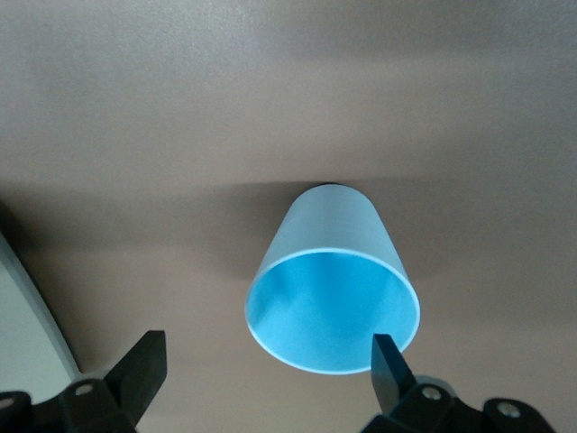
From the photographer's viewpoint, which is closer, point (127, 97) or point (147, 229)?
point (127, 97)

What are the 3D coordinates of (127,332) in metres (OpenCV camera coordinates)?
(-0.142, 0.097, 0.300)

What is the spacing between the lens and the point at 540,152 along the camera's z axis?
0.188 m

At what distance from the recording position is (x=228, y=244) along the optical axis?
240 millimetres

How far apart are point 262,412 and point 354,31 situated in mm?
337

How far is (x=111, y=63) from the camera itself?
0.611ft

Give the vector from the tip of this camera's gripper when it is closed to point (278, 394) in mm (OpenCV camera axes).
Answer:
(-2, 101, 162)

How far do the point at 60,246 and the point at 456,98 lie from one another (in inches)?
11.01

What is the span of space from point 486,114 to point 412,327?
11.6cm

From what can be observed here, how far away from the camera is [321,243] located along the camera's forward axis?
0.139m

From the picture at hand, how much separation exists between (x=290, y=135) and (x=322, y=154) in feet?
0.069

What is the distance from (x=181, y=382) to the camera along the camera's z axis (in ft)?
1.088

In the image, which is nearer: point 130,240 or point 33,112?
point 33,112

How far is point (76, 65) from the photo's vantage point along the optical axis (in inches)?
7.41

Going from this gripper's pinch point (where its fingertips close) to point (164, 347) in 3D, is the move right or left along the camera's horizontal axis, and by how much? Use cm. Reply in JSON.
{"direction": "left", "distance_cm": 4.5}

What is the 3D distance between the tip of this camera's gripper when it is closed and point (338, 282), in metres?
0.073

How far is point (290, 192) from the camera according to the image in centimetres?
21.5

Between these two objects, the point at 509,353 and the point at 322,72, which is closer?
the point at 322,72

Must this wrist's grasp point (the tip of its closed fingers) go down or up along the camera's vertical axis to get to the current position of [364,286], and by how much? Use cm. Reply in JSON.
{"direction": "up", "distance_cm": 2.3}

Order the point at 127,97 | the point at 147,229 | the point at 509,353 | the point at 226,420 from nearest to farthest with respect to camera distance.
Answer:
the point at 127,97
the point at 147,229
the point at 509,353
the point at 226,420

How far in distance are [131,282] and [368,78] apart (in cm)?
22.2

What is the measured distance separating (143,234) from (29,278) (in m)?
0.107

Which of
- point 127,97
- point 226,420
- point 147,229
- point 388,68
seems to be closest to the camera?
point 388,68

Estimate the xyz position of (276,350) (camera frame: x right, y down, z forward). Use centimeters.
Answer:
(-0.7, 6.3, 16.9)

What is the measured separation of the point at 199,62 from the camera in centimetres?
18.1

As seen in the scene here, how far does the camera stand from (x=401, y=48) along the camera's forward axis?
16.9 centimetres

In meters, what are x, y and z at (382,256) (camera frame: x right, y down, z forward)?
(0.036, 0.014, 0.139)
